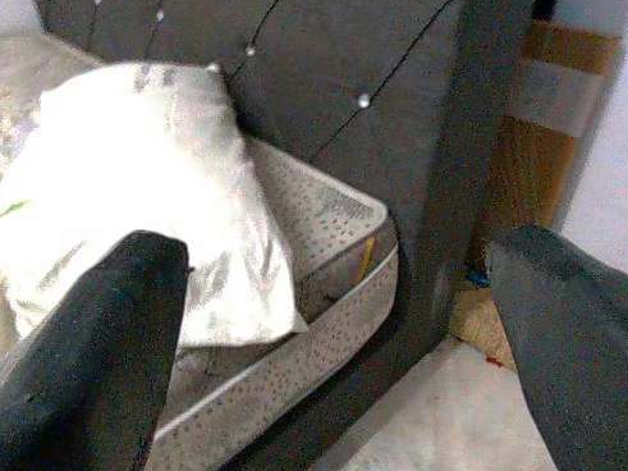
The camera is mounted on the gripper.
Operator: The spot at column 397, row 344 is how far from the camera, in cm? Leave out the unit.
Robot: 95.3
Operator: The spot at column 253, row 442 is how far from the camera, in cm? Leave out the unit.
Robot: 75.5
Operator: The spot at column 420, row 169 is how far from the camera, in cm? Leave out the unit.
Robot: 73.9
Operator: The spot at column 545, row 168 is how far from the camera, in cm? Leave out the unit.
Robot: 101.3
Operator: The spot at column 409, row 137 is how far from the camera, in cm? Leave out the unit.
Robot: 72.8
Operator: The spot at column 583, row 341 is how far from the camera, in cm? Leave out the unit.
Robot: 7.5
